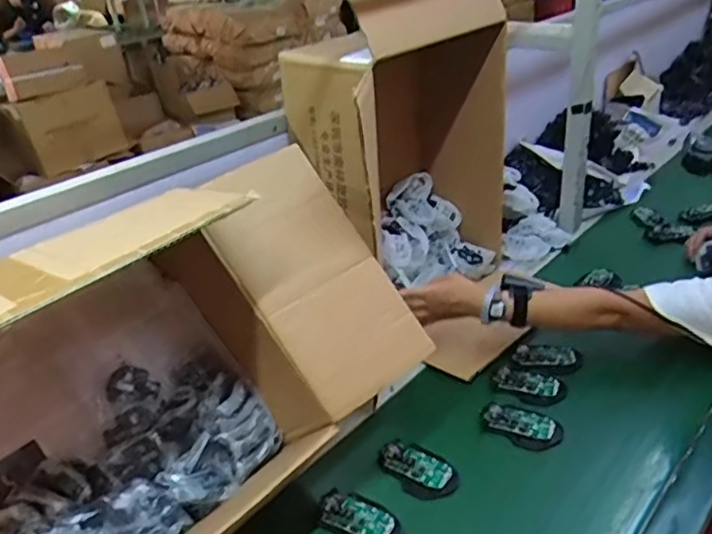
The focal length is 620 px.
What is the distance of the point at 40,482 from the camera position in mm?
723

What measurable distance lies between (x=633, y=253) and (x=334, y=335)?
862mm

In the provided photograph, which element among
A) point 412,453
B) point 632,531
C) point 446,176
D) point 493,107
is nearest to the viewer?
point 632,531

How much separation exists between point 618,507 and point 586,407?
158mm

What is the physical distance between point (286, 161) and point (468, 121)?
0.54 meters

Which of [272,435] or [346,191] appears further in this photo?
[346,191]

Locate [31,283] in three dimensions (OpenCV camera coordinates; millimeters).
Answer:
(-294, 15, 563)

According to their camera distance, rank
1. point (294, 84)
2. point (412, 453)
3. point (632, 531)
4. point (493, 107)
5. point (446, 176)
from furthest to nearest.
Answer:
point (446, 176) > point (493, 107) > point (294, 84) > point (412, 453) > point (632, 531)

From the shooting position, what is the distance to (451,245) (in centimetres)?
127.4

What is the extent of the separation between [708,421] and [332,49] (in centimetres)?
77.0

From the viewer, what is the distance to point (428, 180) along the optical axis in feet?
4.29

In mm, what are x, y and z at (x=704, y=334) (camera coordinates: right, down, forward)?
(530, 102, 947)

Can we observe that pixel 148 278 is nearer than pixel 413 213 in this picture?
Yes

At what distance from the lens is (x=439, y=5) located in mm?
1318

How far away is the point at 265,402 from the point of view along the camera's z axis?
2.778 ft

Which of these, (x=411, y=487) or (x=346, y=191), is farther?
(x=346, y=191)

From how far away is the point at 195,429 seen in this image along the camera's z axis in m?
0.81

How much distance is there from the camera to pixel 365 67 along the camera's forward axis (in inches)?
35.57

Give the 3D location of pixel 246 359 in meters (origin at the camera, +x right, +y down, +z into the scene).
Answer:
(-0.148, 0.126, 0.845)

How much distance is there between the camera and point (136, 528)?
681 millimetres

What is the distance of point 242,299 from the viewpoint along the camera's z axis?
77.4 cm

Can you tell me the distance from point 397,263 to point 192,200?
0.54 metres

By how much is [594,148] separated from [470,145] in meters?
0.55
